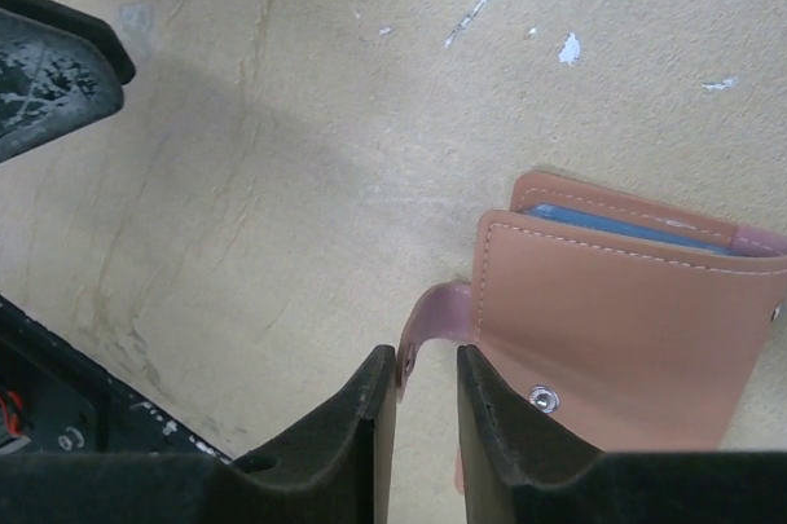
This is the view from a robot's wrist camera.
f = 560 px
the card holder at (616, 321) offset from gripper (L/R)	right: 0.050 m
